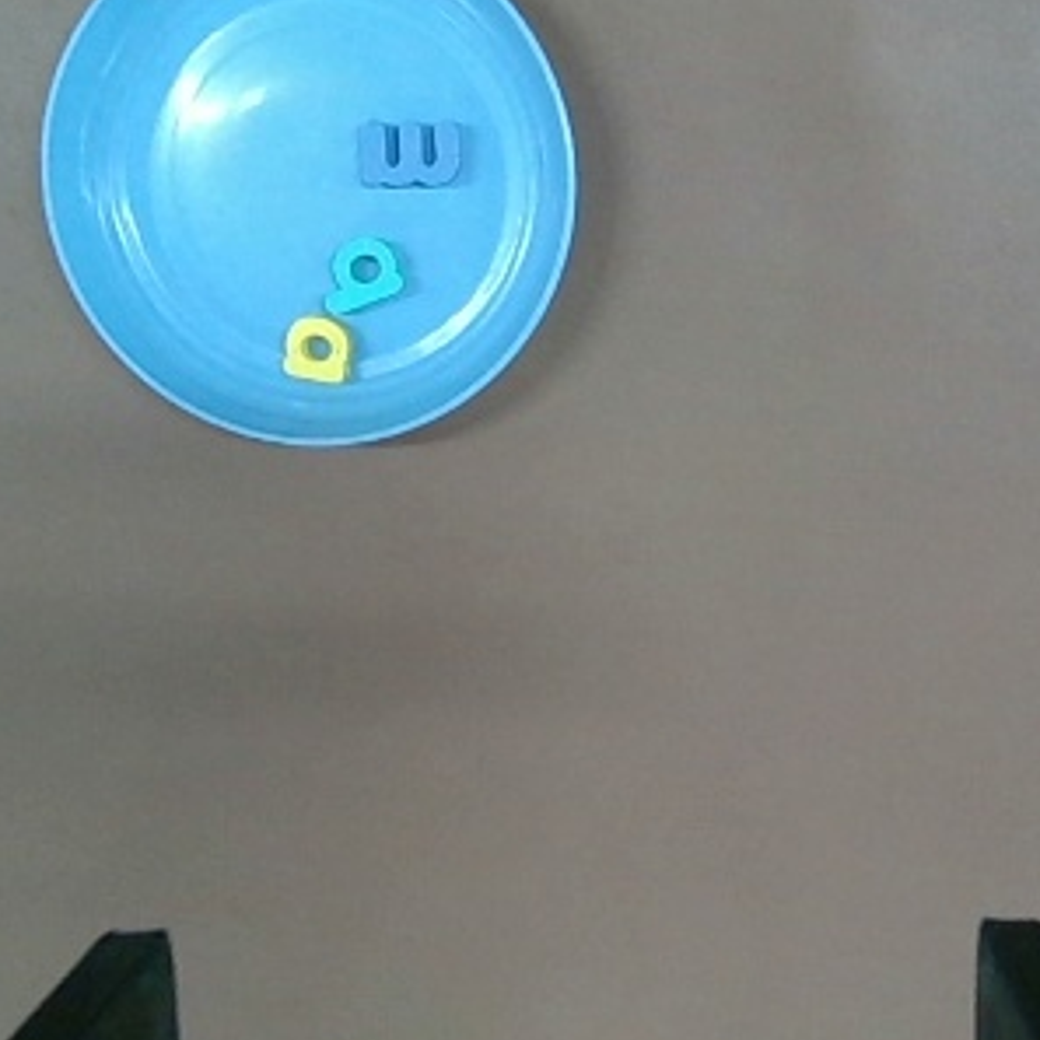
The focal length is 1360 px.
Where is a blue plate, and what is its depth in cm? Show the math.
Pixel: (302, 110)
Edges: (43, 173), (572, 173)
Size in pixels = 572 − 43 = 529 px
Physical size ≈ 19.5 cm
Distance from the camera = focal length × physical size ÷ size in pixels = 1360 × 19.5 ÷ 529 = 50.1 cm
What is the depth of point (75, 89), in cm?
49.5
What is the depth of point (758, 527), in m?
0.541
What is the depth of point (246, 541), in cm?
54.7
